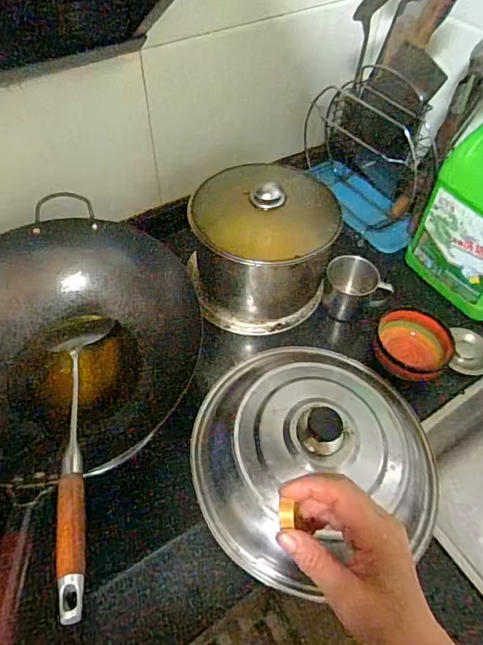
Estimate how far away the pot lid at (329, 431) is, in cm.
59.3
